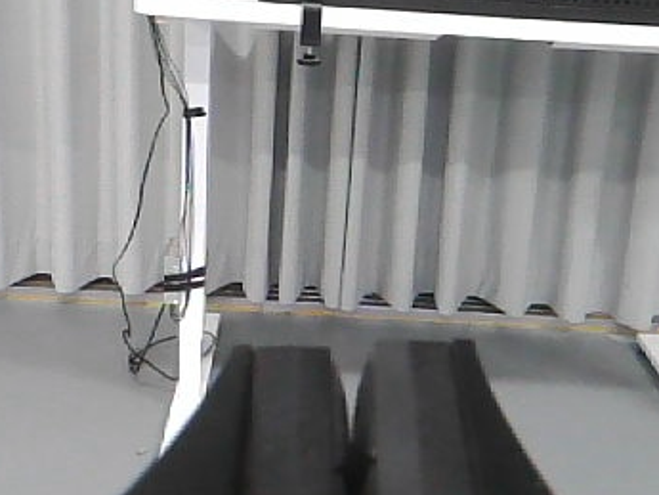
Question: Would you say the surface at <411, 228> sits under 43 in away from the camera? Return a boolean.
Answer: false

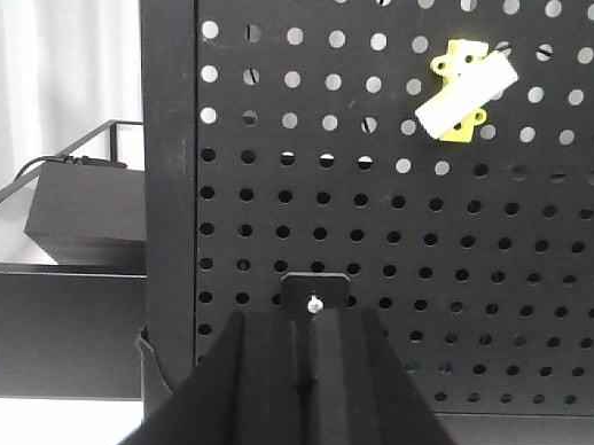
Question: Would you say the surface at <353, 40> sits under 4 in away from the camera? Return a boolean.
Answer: false

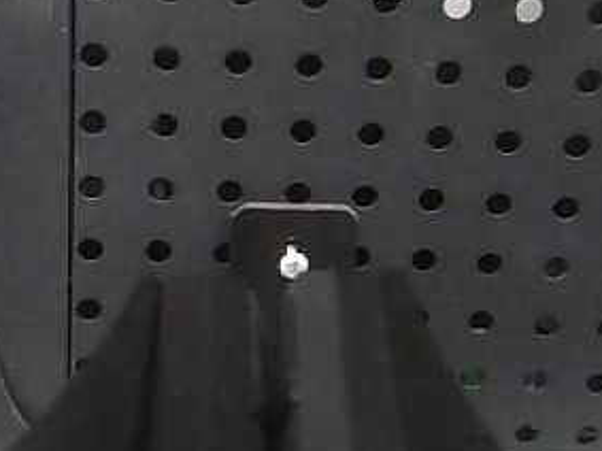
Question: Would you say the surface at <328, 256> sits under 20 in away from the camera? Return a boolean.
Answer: true

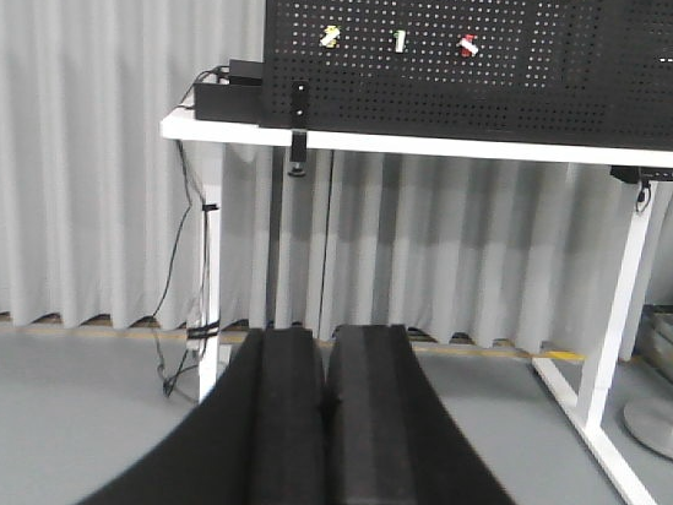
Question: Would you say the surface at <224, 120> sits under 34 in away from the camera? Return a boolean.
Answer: false

